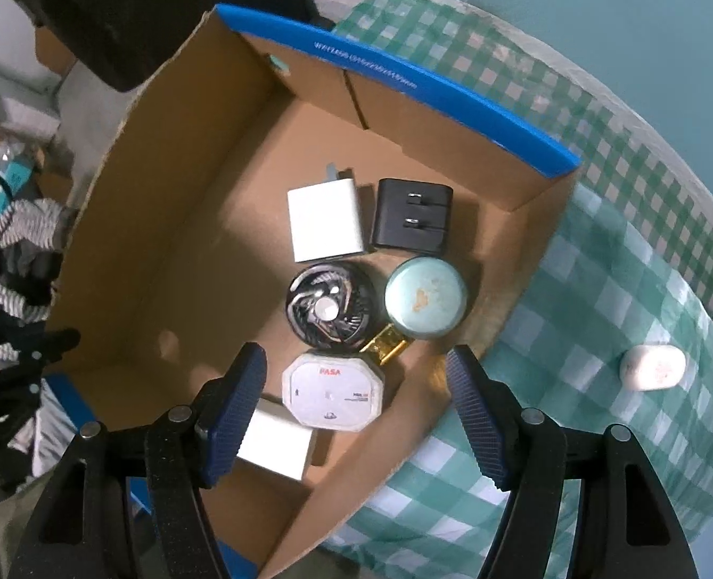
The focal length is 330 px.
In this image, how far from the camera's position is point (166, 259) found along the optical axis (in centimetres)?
25.5

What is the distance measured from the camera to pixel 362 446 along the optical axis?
0.201m

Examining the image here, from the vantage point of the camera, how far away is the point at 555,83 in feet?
1.558

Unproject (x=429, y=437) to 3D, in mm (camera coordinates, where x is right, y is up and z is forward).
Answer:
(56, -114, 229)

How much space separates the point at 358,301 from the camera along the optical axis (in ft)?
0.687

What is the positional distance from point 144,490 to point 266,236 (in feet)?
0.704

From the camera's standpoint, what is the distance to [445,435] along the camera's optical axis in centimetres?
22.7

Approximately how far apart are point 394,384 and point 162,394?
0.215m

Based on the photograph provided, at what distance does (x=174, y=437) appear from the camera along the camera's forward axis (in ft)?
0.217

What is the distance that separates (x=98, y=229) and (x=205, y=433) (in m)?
0.183

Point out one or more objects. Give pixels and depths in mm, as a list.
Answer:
- green tin (425, 297): 165 mm
- white octagonal case (334, 391): 206 mm
- round black disc (329, 313): 209 mm
- black charger (411, 215): 163 mm
- green checked cloth (635, 295): 197 mm
- cardboard box (166, 220): 228 mm

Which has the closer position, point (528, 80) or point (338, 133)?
point (338, 133)

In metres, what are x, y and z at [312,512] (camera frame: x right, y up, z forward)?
(-0.029, -0.152, 0.185)

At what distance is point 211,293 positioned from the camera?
9.97 inches

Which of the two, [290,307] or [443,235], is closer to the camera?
[443,235]

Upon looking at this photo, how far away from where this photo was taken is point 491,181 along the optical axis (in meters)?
0.180

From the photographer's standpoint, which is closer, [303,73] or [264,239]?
[303,73]

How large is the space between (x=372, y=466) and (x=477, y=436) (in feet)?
0.289
